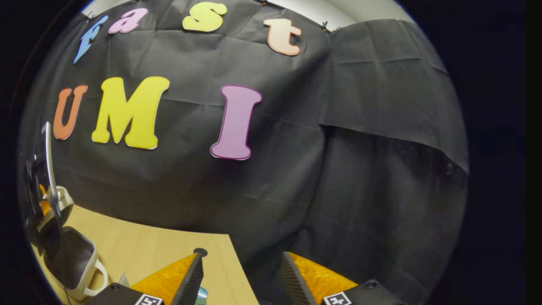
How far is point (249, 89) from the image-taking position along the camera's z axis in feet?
2.278

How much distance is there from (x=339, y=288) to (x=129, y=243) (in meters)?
0.672

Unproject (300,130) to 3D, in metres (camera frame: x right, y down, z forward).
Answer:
(0.133, -0.111, 0.824)

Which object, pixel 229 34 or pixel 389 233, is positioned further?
pixel 229 34

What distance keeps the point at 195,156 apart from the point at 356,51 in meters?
0.994

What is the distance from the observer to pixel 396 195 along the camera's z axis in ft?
1.932

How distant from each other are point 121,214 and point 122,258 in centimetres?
26.5

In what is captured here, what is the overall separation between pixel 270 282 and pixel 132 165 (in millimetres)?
1015

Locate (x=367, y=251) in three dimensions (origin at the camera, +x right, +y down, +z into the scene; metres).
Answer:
(0.429, 0.445, 0.596)

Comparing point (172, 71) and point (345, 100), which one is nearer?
point (172, 71)

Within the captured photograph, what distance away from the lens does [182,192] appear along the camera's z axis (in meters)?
0.627

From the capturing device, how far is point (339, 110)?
82.7cm

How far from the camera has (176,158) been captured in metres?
0.601

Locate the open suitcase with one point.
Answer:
(74, 261)

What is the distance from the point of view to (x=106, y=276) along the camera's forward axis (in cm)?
21.7

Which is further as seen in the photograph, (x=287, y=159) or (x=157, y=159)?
(x=287, y=159)

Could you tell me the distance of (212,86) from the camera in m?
0.650

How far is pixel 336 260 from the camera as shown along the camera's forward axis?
0.682 m
